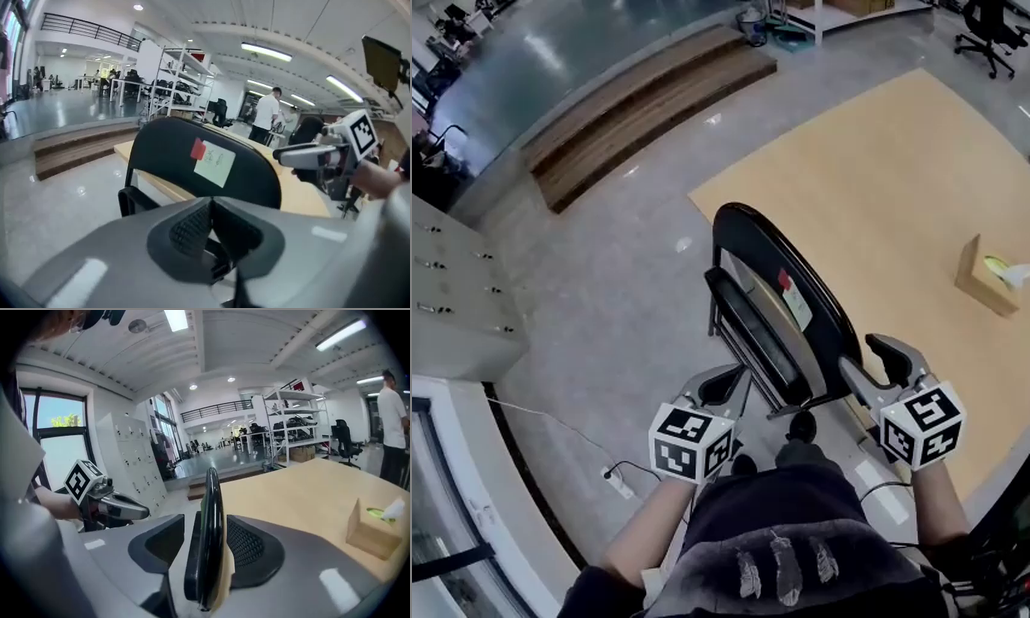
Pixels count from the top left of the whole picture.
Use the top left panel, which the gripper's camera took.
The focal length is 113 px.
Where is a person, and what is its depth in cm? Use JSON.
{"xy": [268, 111], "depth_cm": 197.5}
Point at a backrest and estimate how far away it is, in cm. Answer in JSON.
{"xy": [246, 178], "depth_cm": 21.3}
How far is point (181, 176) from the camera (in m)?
0.265
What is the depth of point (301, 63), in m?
2.233
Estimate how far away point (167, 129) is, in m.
0.274
